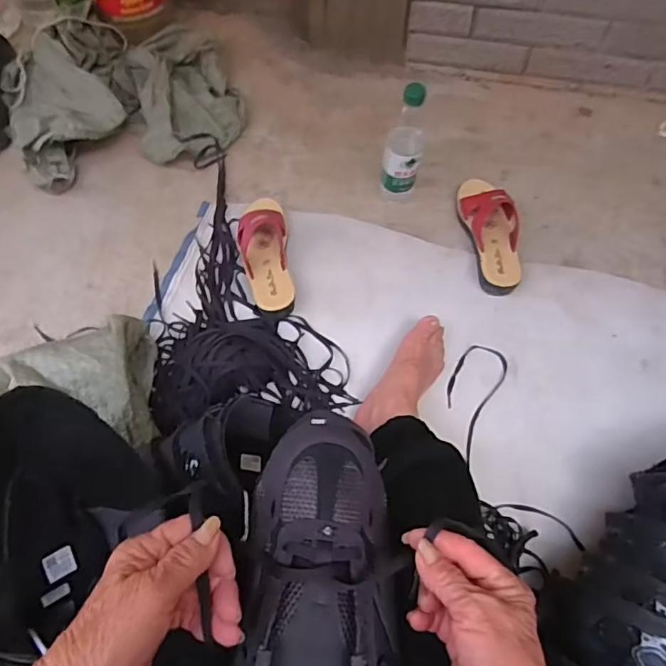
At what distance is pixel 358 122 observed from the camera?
3.531 ft

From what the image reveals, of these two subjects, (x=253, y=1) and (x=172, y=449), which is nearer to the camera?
(x=172, y=449)

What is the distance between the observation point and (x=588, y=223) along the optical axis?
0.995 meters

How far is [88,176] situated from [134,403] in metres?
0.525

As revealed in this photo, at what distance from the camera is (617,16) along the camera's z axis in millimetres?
1026

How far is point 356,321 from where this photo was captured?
2.863ft

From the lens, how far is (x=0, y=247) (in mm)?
943

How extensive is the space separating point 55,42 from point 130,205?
14.58 inches

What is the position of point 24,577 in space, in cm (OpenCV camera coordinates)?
(-27.8, 22.0, 48.4)

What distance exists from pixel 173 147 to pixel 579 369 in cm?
81.0

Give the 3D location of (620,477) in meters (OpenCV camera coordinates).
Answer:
(0.412, 0.208, 0.773)

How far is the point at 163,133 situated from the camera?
1005 mm

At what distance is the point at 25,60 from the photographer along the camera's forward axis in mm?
1003

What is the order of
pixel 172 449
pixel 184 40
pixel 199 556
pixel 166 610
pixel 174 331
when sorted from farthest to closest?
pixel 184 40 > pixel 174 331 > pixel 172 449 > pixel 199 556 > pixel 166 610

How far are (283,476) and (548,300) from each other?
25.66 inches

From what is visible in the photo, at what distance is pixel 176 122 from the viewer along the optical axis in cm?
101.8

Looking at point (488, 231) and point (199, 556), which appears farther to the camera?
point (488, 231)

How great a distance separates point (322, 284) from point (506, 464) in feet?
1.314

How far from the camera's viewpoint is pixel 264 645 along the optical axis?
329 mm

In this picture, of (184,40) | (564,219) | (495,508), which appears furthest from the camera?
(184,40)

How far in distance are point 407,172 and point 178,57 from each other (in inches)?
22.34

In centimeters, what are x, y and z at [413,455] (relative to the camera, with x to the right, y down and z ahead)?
(9.0, 13.8, 60.6)

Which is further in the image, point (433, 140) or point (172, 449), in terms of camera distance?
point (433, 140)
